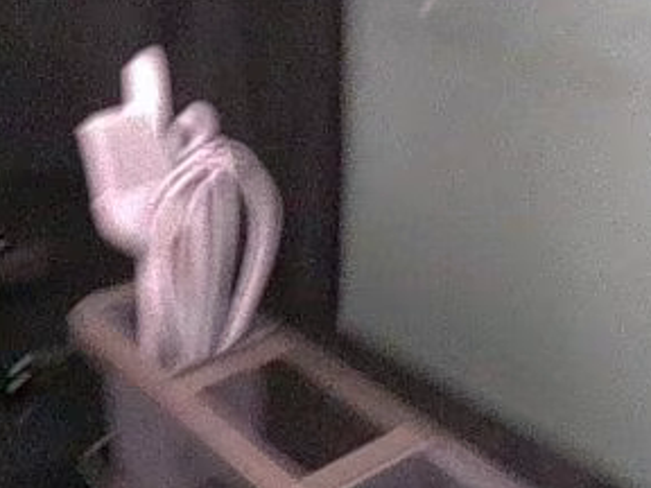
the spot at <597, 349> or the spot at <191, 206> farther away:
The spot at <597, 349>.
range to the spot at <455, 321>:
40.1 inches.
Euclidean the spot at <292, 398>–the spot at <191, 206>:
3.3 inches.
